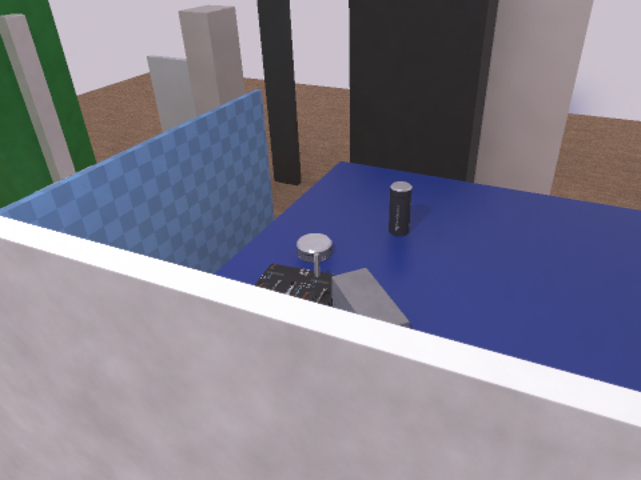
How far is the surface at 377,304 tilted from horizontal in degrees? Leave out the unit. 0
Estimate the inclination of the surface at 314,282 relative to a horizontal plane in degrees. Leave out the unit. 1
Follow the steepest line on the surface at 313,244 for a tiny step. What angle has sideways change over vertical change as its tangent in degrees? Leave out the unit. 88
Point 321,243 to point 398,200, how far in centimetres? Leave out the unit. 22
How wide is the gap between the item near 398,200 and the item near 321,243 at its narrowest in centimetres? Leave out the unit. 16
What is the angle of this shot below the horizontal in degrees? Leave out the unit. 32
